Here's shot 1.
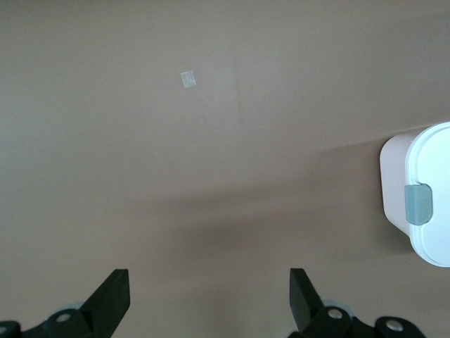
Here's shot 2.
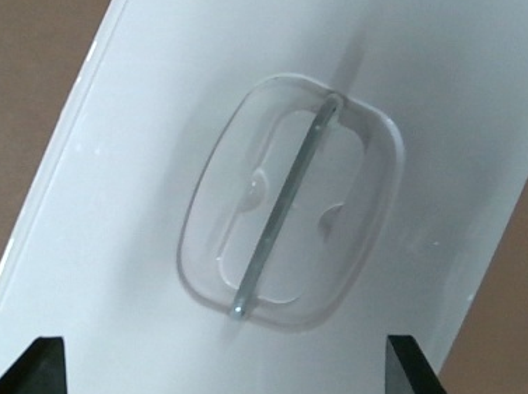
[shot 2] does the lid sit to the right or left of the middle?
Left.
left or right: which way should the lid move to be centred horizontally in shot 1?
Left.
